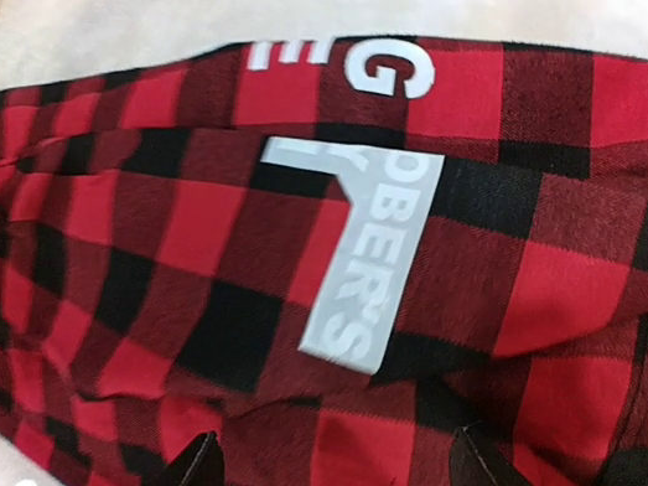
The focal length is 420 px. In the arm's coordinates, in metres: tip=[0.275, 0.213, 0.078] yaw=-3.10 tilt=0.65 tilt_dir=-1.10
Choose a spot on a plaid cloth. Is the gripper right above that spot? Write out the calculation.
Plaid cloth: at (129, 287)
Where the gripper would land: (381, 402)
Offset right in the picture ~ -0.113 m
Offset up in the picture ~ 0.044 m
Picture right, in the arm's axes = (cos(yaw), sin(yaw)) = (cos(-3.10), sin(-3.10)) = (-0.999, -0.042)
Picture up, in the arm's axes = (-sin(yaw), cos(yaw)) = (0.042, -0.999)
Move = offset right * picture right + offset up * picture up = -0.113 * (-0.999, -0.042) + 0.044 * (0.042, -0.999) = (0.115, -0.039) m
Target = tip + move = (0.275, 0.213) + (0.115, -0.039) = (0.390, 0.174) m
Length of the move = sqrt(0.115**2 + (-0.039)**2) = 0.121 m
Lined up (within 0.02 m)? 0.121 >= 0.02, so no
